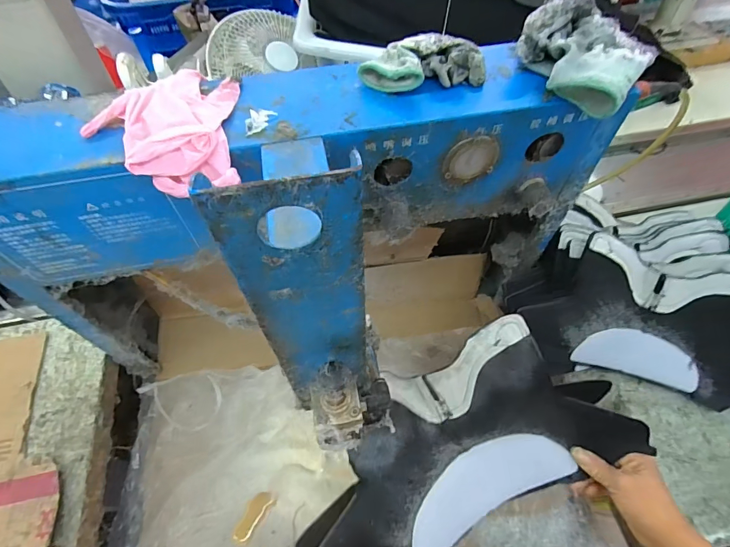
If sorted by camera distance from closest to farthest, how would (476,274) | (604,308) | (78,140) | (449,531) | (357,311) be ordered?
(357,311)
(78,140)
(449,531)
(604,308)
(476,274)

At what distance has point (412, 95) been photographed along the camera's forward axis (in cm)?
38.5

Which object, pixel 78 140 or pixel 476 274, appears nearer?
pixel 78 140

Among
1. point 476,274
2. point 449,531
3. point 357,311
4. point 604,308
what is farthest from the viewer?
point 476,274

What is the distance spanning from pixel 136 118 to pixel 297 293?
10.58 inches

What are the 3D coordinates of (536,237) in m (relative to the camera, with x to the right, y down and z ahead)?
(0.242, -0.051, 0.560)

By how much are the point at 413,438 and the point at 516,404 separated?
122mm

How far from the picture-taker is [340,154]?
0.371 meters

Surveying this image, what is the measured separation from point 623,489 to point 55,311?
26.12 inches

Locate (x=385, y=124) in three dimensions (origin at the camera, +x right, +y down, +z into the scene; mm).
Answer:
(19, -136, 360)

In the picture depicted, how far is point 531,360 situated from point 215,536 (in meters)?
0.505

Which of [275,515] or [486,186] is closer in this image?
[486,186]

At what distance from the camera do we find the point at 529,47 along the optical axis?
1.213 feet

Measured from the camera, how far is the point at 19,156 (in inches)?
13.28

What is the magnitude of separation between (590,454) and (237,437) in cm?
48.7

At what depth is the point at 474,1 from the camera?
52.3cm

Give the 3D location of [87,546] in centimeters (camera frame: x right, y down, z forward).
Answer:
(-34.8, 34.2, 49.9)

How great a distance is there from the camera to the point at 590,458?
429mm

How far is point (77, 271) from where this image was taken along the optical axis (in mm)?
433

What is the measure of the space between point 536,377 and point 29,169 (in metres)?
0.528

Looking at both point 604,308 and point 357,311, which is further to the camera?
point 604,308

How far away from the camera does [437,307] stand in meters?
0.768

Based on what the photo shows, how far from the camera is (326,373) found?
245 mm
